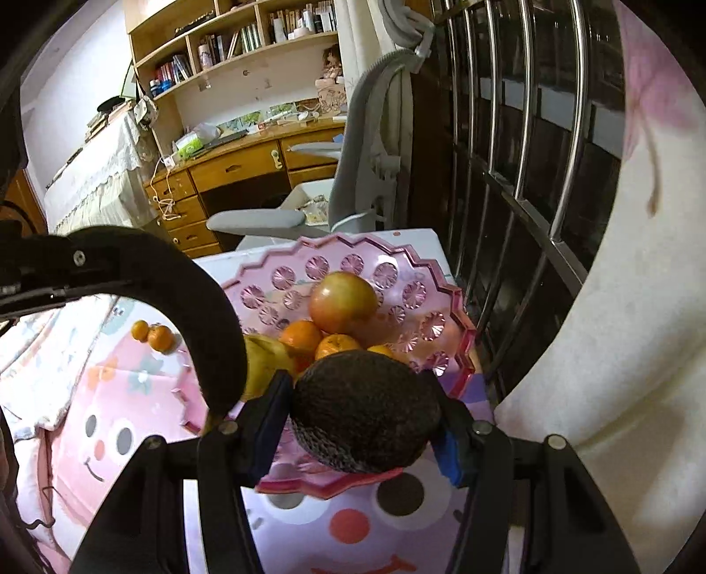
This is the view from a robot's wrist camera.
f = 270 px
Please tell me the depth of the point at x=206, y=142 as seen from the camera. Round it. roughly 117 centimeters
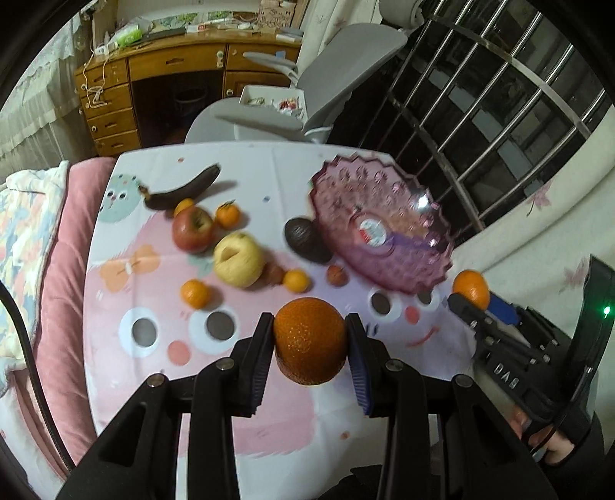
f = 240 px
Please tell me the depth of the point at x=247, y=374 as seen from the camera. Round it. roughly 8 centimeters
